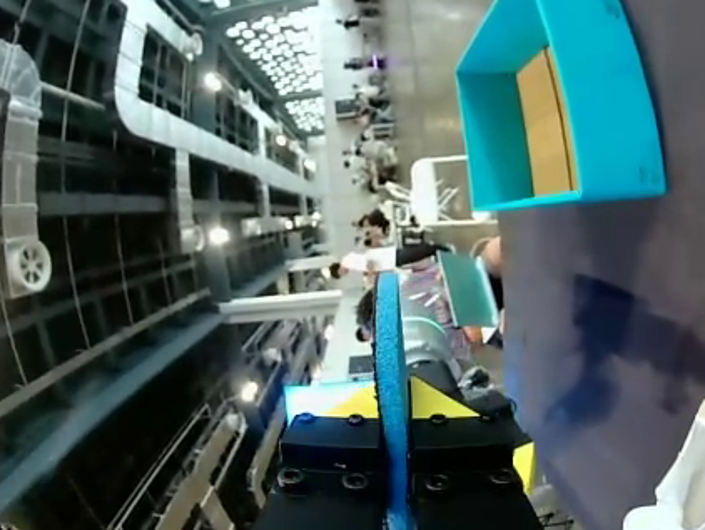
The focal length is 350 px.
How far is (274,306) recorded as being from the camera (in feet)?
23.595

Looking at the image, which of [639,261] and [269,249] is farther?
[269,249]

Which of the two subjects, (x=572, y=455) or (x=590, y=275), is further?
(x=572, y=455)

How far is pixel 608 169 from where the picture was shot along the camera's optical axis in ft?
0.900

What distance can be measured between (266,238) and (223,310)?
2150 millimetres

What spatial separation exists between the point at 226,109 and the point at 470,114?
26.591ft

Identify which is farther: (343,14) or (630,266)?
(343,14)

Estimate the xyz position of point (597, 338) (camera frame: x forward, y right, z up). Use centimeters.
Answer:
(45.9, 38.9, -12.5)

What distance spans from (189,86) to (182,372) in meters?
5.829

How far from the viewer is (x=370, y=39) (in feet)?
22.481

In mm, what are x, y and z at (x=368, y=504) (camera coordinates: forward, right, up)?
(66, 2, -53)

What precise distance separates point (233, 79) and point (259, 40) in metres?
1.104

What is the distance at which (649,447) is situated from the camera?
307 mm

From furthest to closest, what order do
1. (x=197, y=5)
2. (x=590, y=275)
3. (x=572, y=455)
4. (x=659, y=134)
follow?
(x=197, y=5) → (x=572, y=455) → (x=590, y=275) → (x=659, y=134)

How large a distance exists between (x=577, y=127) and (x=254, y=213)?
27.803 feet

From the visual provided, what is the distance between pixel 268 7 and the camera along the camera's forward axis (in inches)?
245.80

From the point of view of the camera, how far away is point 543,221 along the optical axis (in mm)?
613

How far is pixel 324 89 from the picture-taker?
742.0 centimetres

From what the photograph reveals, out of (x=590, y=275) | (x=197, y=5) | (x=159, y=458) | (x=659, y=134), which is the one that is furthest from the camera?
(x=197, y=5)

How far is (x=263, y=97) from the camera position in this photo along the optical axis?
7.705 metres

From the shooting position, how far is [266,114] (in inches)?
307.21

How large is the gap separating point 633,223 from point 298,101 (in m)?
8.436

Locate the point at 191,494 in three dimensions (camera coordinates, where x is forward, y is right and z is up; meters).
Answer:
(4.718, -2.948, -3.955)
